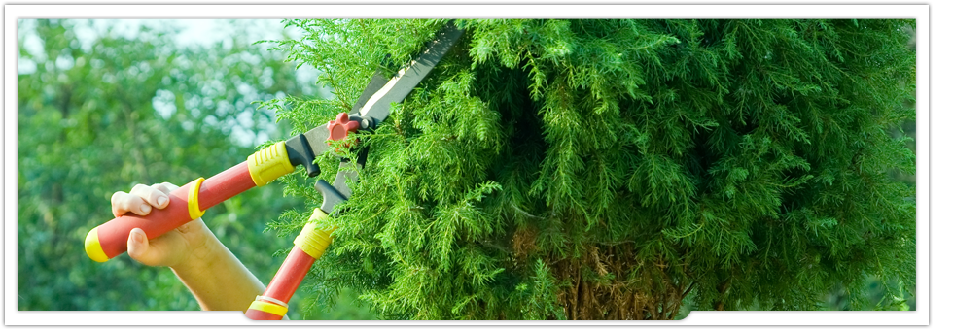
I'm wondering how far the long metal blade at pixel (392, 86) is from the hedge shears at pixel (280, 167). (Unit: feet)

0.6 ft

what is distance between the red handle at pixel (167, 216) and the spot at pixel (597, 33)
(Unit: feet)

1.9 ft

Is the separation between the spot at pixel (780, 254) and the camera under 7.8 ft? Yes or no?

yes

How far away from the viewer does the hedge shears sit (feet)?

4.9 ft

